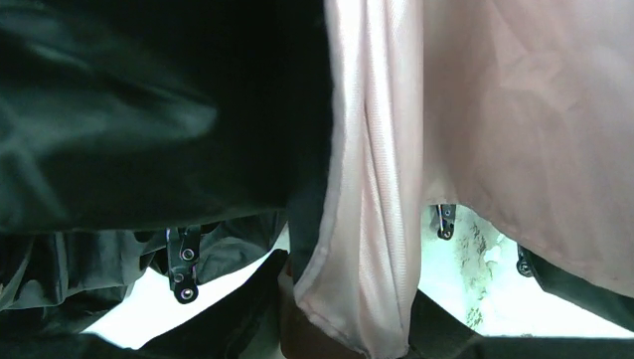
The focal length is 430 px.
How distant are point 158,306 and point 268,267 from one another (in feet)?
0.259

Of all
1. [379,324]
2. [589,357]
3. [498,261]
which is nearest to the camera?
[589,357]

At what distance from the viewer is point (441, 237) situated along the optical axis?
169 millimetres

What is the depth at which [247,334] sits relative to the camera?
0.256ft

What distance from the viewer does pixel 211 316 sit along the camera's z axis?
3.52 inches

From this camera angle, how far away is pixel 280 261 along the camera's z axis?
0.429ft

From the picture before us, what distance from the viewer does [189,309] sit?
0.586 feet

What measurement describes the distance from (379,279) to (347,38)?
1.60 inches

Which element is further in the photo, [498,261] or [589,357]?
[498,261]

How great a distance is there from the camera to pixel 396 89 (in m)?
0.067

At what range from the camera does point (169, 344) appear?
71 mm

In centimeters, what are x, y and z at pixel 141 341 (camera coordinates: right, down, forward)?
(-7.2, 6.7, 18.0)

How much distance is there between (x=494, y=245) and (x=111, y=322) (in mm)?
161

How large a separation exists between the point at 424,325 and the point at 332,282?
21mm

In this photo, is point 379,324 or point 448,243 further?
point 448,243

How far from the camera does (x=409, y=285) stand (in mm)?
76

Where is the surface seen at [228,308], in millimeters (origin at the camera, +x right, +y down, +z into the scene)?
(-19, 28, 94)

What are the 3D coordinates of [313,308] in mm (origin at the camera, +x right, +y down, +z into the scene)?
(-1, 25, 82)

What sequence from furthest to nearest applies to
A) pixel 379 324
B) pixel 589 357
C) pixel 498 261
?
pixel 498 261, pixel 379 324, pixel 589 357

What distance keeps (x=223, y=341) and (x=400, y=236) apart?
3.5 cm

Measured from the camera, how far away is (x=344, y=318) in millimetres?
79

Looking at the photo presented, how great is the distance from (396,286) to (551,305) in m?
0.131
